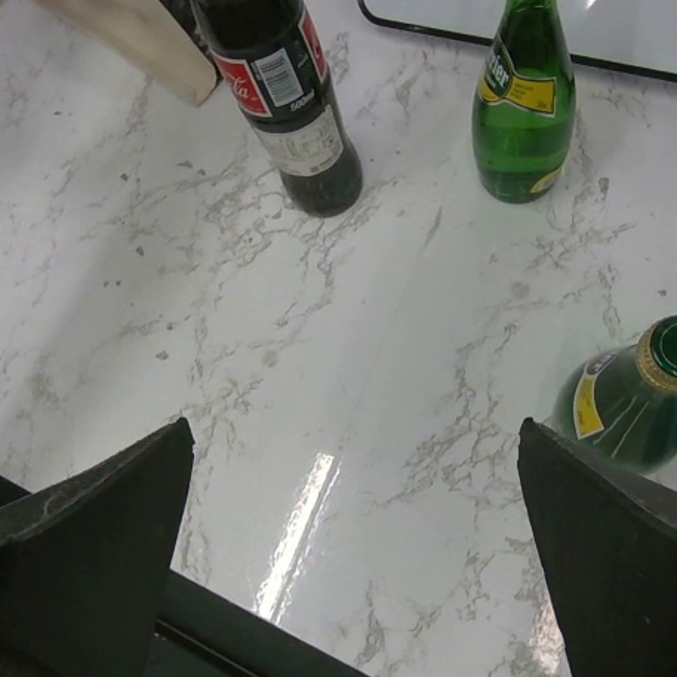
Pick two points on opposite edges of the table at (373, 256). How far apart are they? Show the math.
True span ~ 49.3 cm
Opposite edges: (284, 627), (426, 40)
Span in pixels = sqrt((426 - 284)**2 + (627 - 40)**2) = 604 px
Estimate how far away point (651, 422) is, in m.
0.260
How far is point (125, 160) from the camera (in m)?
0.543
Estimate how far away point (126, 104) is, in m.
0.567
